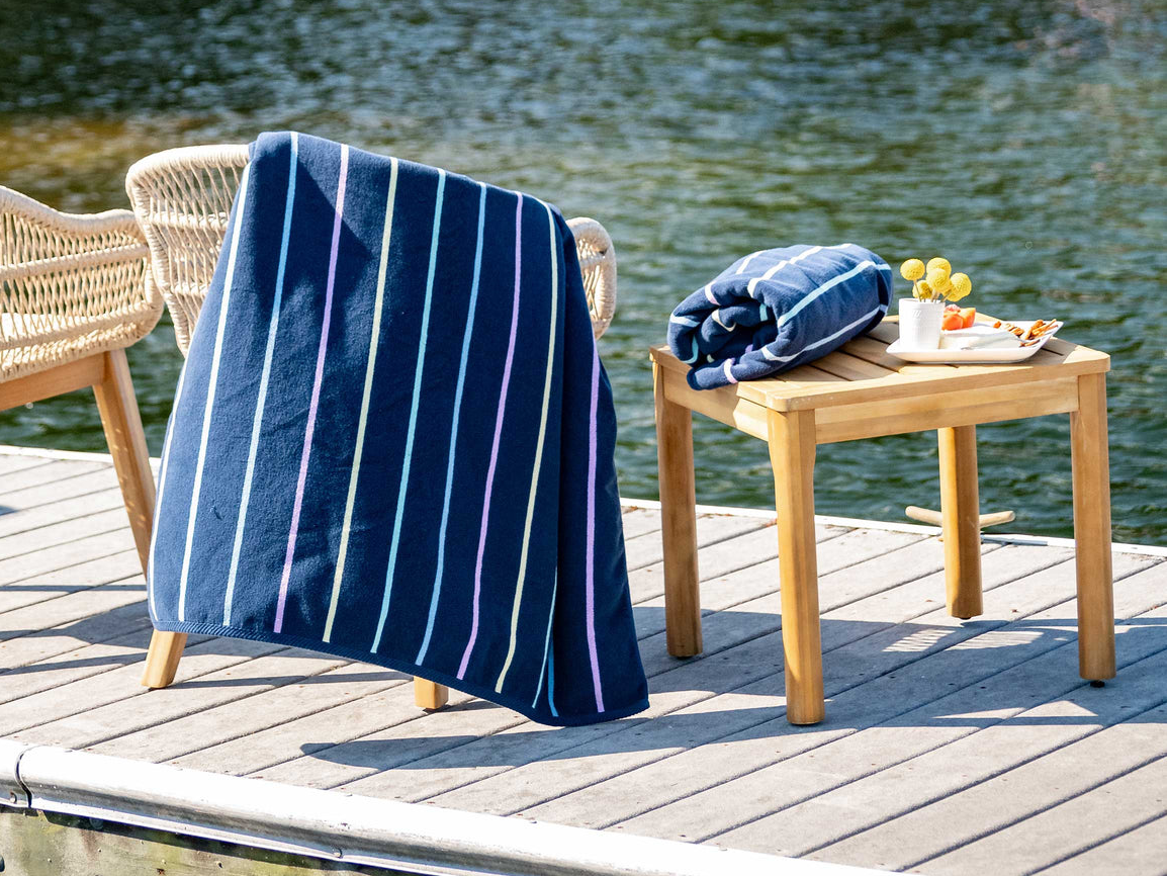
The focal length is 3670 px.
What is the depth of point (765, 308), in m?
5.069
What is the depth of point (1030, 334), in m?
5.138
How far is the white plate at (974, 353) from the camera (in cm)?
500.4
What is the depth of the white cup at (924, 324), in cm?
508.4
